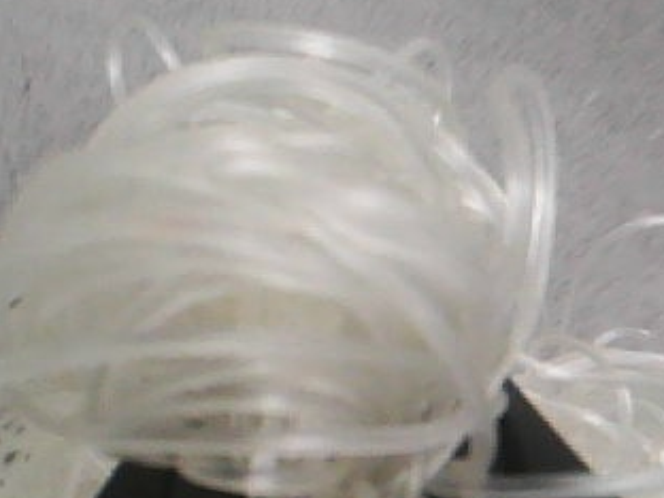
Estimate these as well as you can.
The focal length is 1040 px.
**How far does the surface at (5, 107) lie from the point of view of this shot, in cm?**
33.3 cm from the camera.

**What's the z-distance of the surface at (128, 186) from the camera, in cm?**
I'd estimate 11.6 cm.

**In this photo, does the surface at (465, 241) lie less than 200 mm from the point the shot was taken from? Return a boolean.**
True

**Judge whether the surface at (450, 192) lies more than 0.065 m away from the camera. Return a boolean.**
True

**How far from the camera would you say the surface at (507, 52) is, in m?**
0.409 m from the camera.

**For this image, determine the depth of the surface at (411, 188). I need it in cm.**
It's about 12.3 cm away.

